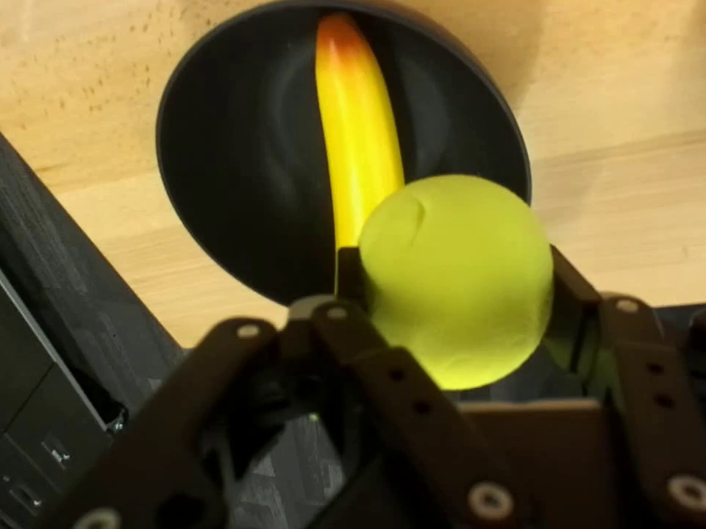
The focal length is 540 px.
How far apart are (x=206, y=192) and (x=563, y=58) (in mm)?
185

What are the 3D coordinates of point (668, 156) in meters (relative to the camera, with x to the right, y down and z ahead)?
(0.157, -0.054, 0.264)

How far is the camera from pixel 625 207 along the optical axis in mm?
287

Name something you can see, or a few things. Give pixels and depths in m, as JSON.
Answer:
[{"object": "yellow-green ball", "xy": [459, 324], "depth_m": 0.137}, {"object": "black bowl", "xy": [244, 170], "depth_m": 0.292}, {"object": "yellow banana", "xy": [359, 139], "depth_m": 0.240}]

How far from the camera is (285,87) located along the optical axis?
11.01 inches

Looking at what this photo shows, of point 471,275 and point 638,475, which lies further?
point 471,275

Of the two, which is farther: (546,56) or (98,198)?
(98,198)

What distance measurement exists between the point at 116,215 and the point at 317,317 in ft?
1.01

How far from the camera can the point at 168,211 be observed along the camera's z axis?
1.207 feet

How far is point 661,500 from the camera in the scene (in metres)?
0.07

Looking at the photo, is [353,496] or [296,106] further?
[296,106]

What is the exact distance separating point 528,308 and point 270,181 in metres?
0.20

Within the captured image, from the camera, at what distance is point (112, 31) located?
0.974 ft

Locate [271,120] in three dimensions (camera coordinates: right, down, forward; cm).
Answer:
(-4.3, -7.7, 29.1)

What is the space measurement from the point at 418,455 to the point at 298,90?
0.24m

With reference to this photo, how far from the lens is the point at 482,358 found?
140mm

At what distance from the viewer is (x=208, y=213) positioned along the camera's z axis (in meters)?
0.28

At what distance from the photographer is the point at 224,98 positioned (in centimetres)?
26.2
